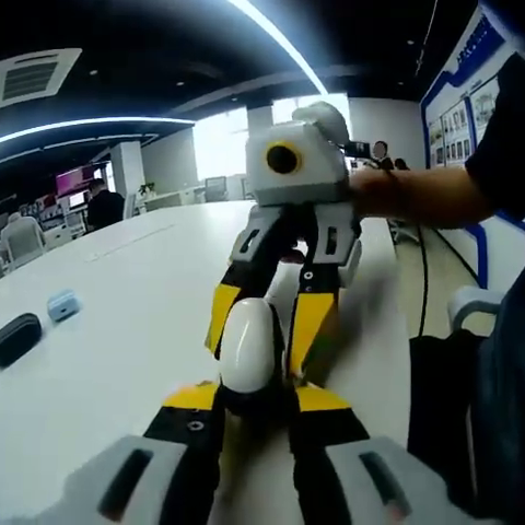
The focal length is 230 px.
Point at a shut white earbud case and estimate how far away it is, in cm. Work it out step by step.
Pixel: (248, 341)
Endpoints: (221, 345), (273, 345)
Size in pixels = 273 − 221 = 52 px
Actual size ≈ 2.4 cm
Distance from the camera = focal length × actual size ÷ size in pixels = 230 × 2.4 ÷ 52 = 10.6 cm
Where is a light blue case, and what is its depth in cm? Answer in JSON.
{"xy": [62, 305], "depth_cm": 21.1}
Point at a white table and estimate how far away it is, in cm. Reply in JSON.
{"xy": [119, 284], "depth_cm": 29.0}
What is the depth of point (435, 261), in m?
1.90
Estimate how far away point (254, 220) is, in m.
0.19
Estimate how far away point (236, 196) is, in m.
4.39
